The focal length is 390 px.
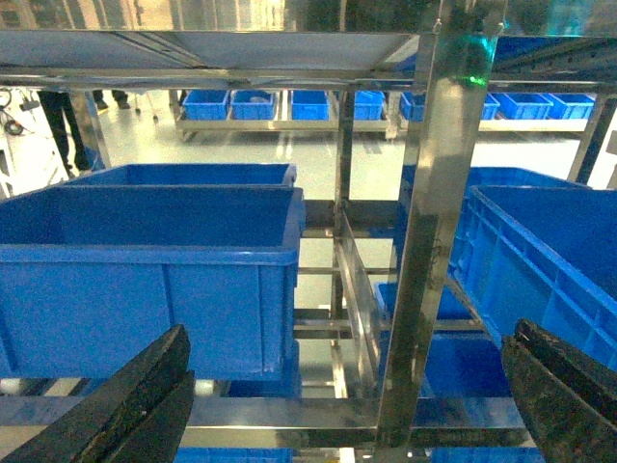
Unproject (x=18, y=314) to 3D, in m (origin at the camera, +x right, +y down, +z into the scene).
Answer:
(-0.334, 0.081, 0.432)

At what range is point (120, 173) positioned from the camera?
39.01 inches

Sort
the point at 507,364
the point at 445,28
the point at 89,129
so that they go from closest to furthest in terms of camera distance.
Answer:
the point at 507,364, the point at 445,28, the point at 89,129

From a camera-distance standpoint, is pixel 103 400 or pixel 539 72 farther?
pixel 539 72

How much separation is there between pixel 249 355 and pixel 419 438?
0.212 metres

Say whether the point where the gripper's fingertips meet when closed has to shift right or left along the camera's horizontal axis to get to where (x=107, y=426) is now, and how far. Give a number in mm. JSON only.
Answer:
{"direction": "left", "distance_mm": 45}

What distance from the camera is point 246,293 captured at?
1.369 ft

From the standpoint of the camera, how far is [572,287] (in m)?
0.370

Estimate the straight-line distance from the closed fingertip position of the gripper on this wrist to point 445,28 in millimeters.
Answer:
203

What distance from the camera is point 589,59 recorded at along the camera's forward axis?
417 millimetres

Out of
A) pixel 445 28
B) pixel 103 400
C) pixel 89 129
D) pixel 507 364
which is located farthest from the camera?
pixel 89 129

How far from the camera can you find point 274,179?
997 millimetres

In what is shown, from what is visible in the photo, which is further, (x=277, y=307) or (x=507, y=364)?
(x=277, y=307)

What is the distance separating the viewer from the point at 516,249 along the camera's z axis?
0.484 m

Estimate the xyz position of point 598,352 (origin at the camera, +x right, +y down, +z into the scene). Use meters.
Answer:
(0.242, 0.096, 0.336)

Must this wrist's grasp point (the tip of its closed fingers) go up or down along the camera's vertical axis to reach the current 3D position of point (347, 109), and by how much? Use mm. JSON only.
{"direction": "up", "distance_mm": 353}

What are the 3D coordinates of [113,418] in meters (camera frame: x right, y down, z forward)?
(-0.036, 0.031, 0.068)

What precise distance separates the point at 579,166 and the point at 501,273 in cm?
71.7

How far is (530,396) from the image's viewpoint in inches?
3.61

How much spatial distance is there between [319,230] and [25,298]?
2.475 feet

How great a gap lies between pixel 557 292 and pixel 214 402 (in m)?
0.385

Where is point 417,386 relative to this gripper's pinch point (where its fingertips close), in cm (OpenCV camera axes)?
(9.0, 12.0, 28.5)

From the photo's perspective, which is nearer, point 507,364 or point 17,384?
point 507,364

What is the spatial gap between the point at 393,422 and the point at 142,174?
2.950 ft

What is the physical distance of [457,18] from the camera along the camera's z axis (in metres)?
0.221

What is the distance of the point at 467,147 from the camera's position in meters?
0.263

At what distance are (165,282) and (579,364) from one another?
395 millimetres
